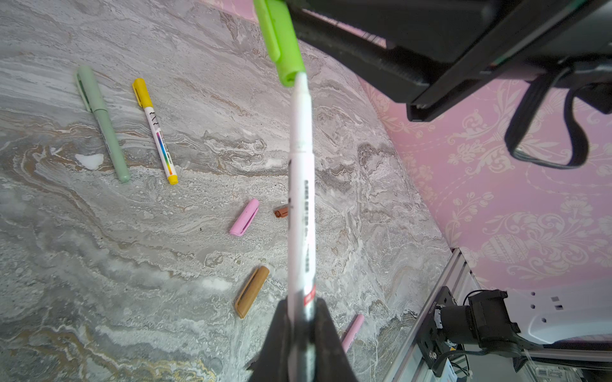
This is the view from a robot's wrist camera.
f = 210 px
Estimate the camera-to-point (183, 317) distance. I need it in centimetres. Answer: 21.6 centimetres
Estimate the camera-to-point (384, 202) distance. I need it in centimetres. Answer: 53.1 centimetres
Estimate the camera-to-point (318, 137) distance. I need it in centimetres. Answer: 48.0 centimetres
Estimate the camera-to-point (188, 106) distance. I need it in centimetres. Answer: 31.7 centimetres
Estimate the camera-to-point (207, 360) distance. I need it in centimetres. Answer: 21.4 centimetres
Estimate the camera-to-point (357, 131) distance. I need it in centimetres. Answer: 60.1 centimetres
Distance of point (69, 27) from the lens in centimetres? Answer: 26.2 centimetres
